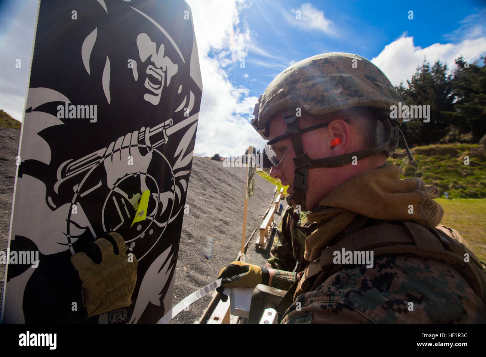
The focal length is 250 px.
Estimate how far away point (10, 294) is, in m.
0.338
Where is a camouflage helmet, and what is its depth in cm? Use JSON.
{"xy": [328, 98], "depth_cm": 42.9}
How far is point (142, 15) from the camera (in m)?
0.453
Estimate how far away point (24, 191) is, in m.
0.333
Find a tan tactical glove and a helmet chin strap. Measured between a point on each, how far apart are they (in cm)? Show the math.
Tan tactical glove: at (106, 274), depth ≈ 39.9 cm
Helmet chin strap: at (335, 160), depth ≈ 41.1 cm
Difference in the image plane ≈ 41.8 cm
Depth difference = 41.1 − 39.9 = 1.2 cm
Straight-line distance = √(difference in the image plane² + depth difference²) = √(41.8² + 1.2²) = 41.8 cm
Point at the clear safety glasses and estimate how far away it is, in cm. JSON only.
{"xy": [282, 148], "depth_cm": 47.7}
